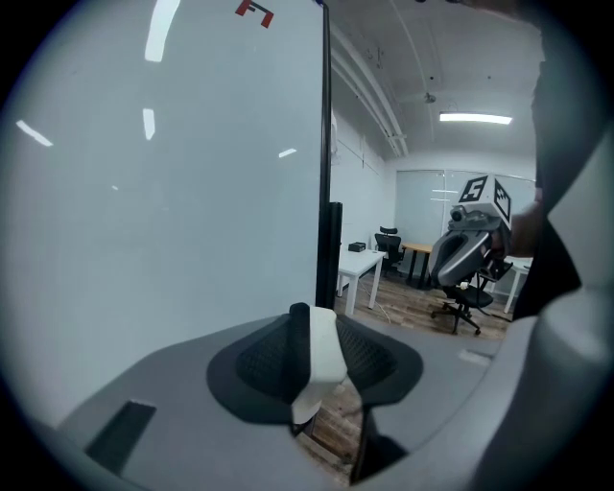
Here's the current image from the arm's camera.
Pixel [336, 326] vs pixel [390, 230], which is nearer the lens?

Pixel [336, 326].

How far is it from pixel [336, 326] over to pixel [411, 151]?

4.08 m.

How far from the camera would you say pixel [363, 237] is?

2.45 m.

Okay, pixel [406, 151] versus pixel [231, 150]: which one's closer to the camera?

Pixel [231, 150].

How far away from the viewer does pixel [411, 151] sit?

2.59 m.

